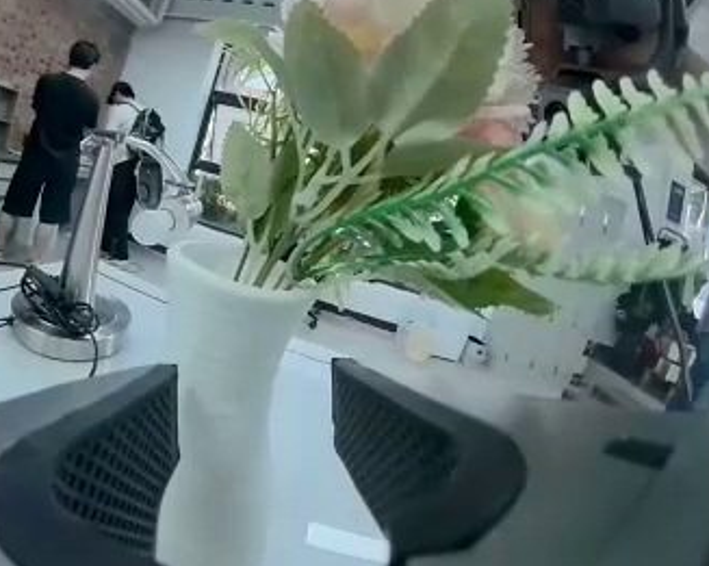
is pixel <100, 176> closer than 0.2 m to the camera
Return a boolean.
false
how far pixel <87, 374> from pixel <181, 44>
3.84 m
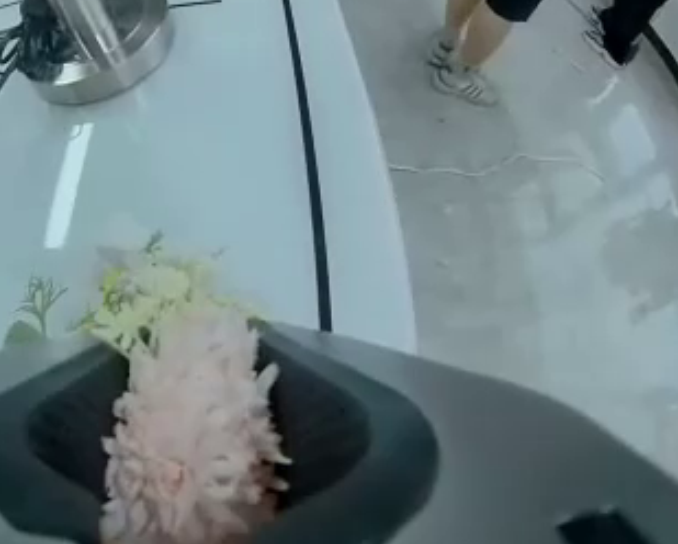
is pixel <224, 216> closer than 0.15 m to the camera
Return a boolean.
false
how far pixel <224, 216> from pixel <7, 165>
0.19 m
